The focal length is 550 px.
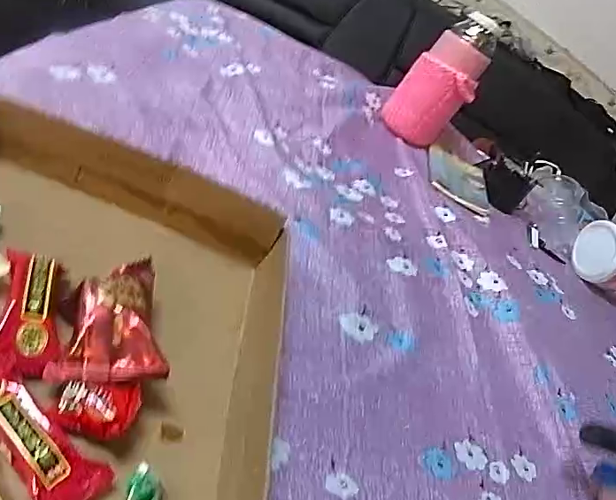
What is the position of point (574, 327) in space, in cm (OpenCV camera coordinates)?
(28.8, 7.7, 53.6)

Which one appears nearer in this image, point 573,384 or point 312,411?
point 312,411

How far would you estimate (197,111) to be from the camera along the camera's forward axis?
17.73 inches

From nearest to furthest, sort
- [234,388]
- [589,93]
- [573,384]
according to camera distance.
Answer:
[234,388], [573,384], [589,93]

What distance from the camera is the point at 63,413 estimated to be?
193 mm

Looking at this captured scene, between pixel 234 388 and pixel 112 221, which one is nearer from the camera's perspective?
pixel 234 388

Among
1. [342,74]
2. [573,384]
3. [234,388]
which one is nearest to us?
[234,388]

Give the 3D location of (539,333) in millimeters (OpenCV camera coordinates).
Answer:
(218, 74, 476)

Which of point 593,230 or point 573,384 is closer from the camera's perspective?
point 573,384

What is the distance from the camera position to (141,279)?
24.8 cm

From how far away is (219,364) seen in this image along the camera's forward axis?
0.880 ft

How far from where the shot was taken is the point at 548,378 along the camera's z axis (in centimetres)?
41.1

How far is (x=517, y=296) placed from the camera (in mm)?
508

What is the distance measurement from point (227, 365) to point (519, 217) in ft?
1.801

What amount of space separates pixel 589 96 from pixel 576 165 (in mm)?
324

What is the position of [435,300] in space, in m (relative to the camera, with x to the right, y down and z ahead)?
(0.099, 0.039, 0.418)

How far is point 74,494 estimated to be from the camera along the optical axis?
0.171 meters

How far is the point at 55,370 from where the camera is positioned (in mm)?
199

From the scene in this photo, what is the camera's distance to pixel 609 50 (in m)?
1.592

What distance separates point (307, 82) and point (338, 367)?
439 mm

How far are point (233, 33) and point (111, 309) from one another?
0.519 meters

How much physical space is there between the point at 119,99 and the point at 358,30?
3.959ft

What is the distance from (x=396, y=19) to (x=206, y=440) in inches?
58.04
